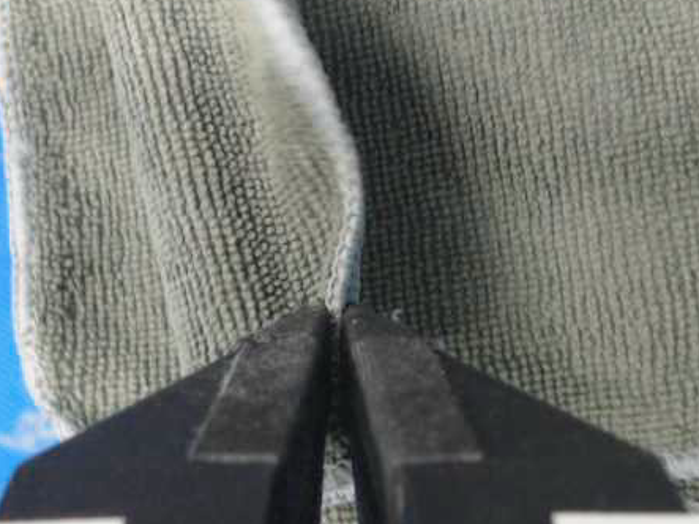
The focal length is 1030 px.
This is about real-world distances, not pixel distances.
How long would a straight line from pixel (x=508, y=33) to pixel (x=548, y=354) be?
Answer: About 6.1 cm
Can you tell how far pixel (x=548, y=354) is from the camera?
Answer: About 18.9 cm
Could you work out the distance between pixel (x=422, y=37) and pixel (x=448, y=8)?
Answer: About 0.8 cm
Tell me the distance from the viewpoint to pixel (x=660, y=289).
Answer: About 19.1 cm
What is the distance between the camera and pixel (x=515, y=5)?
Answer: About 19.6 cm
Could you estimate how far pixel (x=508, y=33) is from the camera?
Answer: About 19.6 cm
